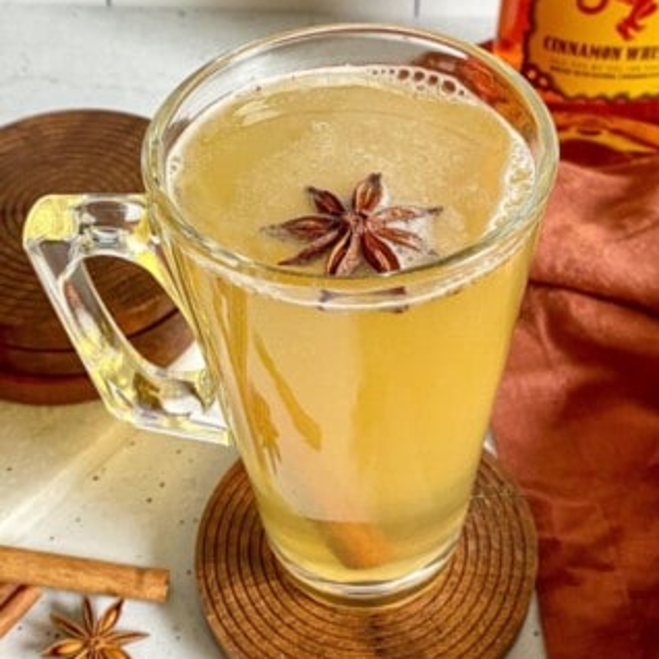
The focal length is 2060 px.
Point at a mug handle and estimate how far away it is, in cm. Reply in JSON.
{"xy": [94, 322], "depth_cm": 52.6}
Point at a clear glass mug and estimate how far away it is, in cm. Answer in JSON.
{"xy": [316, 340], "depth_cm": 46.8}
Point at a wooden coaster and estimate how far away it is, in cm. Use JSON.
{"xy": [367, 639], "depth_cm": 52.9}
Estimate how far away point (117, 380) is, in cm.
53.3
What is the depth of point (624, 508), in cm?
56.3
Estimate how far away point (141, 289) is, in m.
0.588
